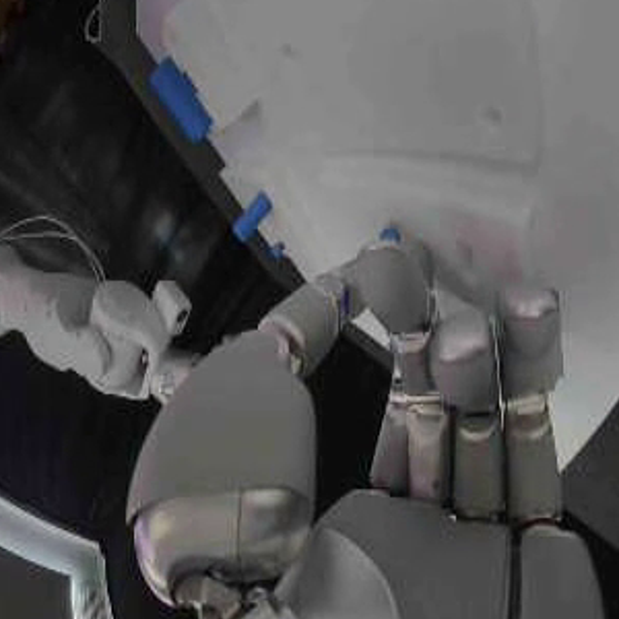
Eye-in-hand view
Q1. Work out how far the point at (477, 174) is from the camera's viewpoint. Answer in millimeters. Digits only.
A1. 80

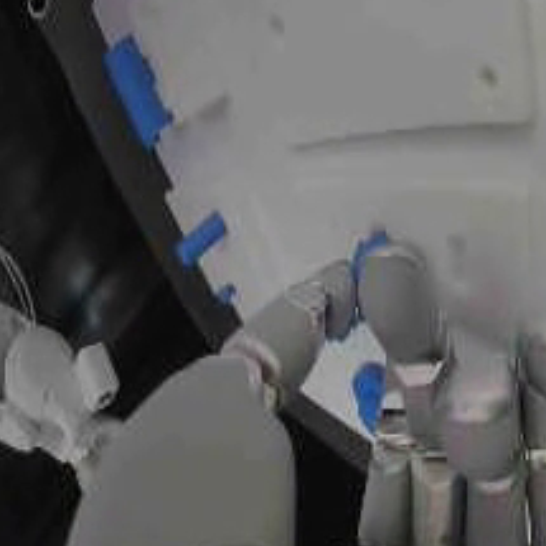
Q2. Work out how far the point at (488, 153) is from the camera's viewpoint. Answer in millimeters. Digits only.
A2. 93

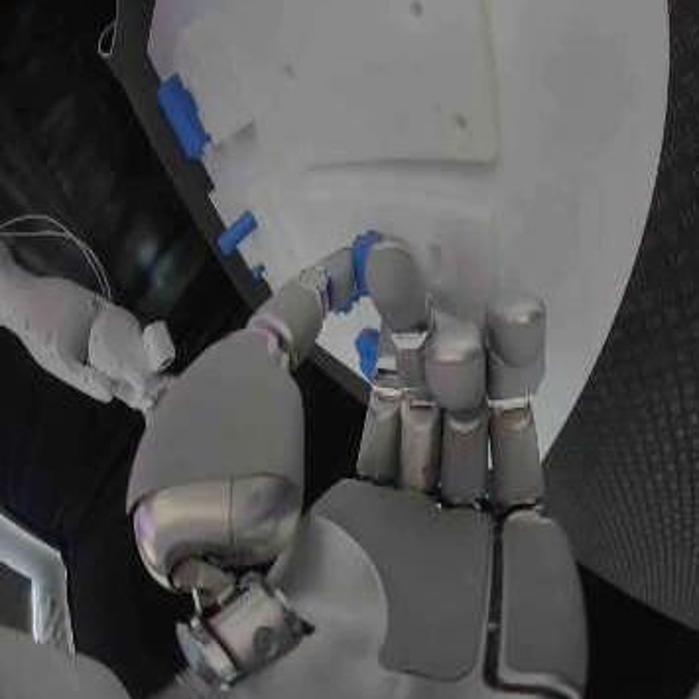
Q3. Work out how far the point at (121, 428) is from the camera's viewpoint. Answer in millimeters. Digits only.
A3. 1057

